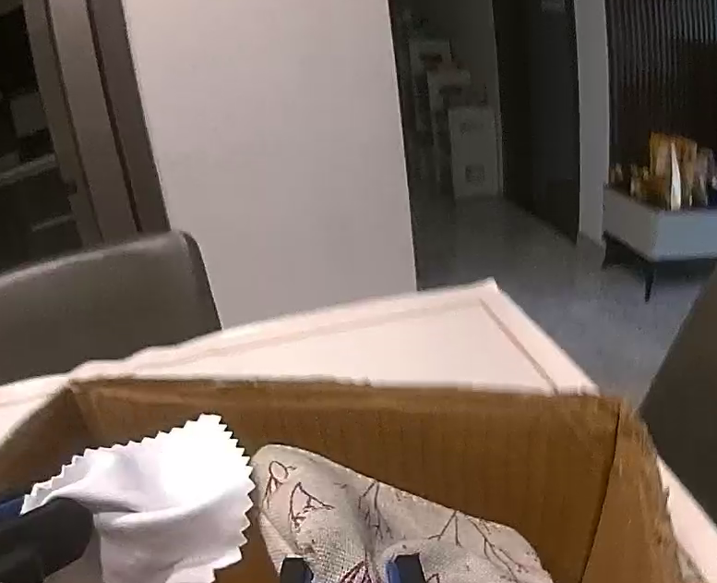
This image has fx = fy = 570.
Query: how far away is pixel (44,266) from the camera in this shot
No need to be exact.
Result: approx. 0.6 m
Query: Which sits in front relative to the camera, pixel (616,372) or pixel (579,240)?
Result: pixel (616,372)
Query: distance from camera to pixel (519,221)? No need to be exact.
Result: approx. 3.1 m
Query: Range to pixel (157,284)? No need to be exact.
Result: approx. 0.6 m
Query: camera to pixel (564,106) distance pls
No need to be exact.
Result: approx. 2.6 m
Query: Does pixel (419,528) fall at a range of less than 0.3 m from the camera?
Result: yes
